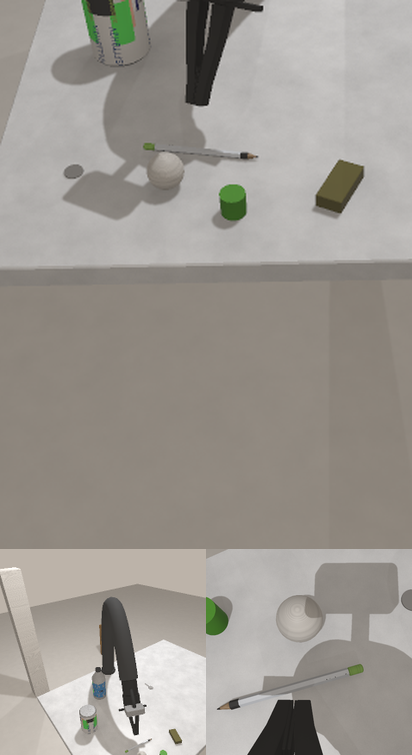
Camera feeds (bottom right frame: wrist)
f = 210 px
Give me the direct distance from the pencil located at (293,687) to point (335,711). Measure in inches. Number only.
1.6
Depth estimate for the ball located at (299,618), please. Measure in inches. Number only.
6.3
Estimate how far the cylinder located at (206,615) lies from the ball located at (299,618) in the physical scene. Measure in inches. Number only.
3.2
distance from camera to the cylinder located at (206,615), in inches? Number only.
6.9
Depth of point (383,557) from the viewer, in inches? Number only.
8.3
